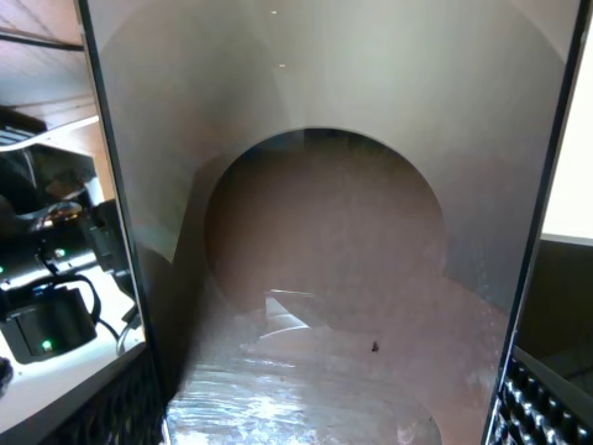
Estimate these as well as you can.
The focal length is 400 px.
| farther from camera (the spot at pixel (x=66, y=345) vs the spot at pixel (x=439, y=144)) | spot at pixel (x=66, y=345) |
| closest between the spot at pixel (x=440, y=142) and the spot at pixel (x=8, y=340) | spot at pixel (x=440, y=142) |
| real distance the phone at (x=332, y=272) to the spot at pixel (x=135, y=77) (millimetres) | 52 |
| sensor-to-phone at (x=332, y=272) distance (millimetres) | 81 |
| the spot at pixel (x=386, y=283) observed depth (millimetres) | 80 |
